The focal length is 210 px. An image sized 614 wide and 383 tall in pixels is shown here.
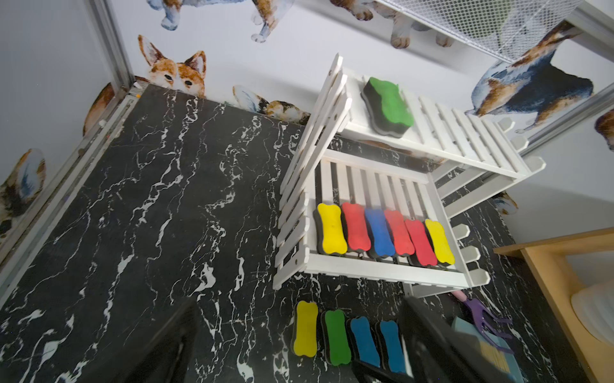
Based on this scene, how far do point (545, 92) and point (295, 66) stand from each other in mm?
669

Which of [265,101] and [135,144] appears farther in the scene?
[265,101]

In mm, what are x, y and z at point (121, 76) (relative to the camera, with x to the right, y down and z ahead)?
(-432, -252, 518)

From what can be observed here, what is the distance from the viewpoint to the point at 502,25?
0.351m

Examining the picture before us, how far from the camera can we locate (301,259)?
10.20 inches

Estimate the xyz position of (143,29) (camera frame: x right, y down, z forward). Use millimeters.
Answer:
(-338, -320, 462)

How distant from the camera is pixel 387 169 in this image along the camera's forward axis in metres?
0.421

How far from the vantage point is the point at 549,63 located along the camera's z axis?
0.514 metres

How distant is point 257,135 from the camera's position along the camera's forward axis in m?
0.555

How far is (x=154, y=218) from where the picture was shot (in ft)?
1.247

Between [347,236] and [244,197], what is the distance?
24.3 centimetres

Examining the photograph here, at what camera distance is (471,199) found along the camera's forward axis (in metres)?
0.359

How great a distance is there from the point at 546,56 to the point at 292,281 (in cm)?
75.2

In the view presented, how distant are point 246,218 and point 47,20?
434 millimetres

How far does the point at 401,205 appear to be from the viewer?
1.297ft

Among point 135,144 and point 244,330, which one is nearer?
point 244,330

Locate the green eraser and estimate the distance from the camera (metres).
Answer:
(387, 106), 0.222 metres

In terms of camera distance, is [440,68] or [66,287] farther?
[440,68]
